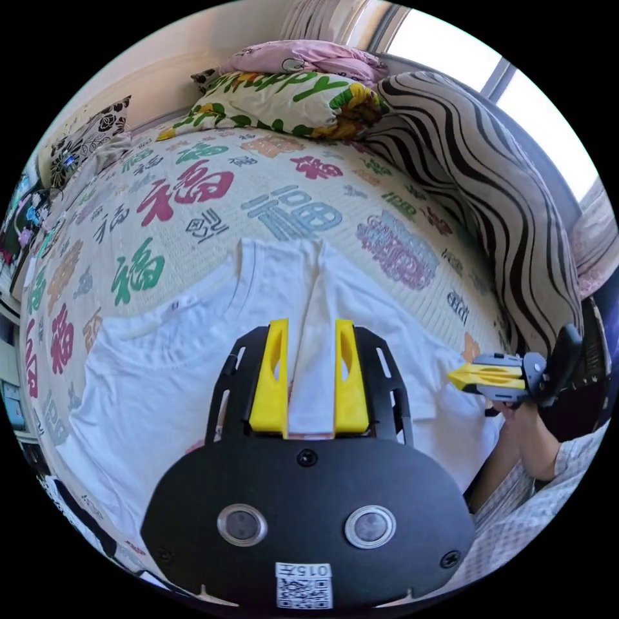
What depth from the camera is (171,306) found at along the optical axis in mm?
198

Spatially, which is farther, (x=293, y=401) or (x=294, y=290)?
(x=294, y=290)

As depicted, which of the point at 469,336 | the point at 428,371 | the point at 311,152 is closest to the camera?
the point at 428,371

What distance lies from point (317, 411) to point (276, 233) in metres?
0.264

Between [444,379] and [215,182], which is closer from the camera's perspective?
[444,379]

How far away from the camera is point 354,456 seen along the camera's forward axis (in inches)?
1.77

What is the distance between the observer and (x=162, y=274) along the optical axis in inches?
8.35

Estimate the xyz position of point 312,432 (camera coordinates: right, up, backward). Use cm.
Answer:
(0.0, -13.5, -18.5)

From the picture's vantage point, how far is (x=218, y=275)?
0.747 ft

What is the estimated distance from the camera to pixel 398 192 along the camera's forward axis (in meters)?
0.446

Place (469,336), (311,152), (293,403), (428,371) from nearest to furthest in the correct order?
(293,403), (428,371), (469,336), (311,152)

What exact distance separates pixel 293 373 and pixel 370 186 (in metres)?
0.508

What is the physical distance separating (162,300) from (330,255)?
0.260 meters

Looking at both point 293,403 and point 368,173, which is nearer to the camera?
point 293,403

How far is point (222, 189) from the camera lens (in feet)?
0.960

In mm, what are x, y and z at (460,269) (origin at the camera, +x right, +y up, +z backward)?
(389, 122, -373)

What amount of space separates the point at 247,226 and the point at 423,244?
38.2 cm

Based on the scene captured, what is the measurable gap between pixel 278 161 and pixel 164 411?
0.574 meters

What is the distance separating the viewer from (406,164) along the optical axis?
1.604ft

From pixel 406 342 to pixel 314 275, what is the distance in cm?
16.9

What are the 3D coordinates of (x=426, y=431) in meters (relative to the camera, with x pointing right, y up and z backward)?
(0.173, -0.175, -0.208)

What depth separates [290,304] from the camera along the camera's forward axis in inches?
9.16

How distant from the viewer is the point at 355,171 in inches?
16.95
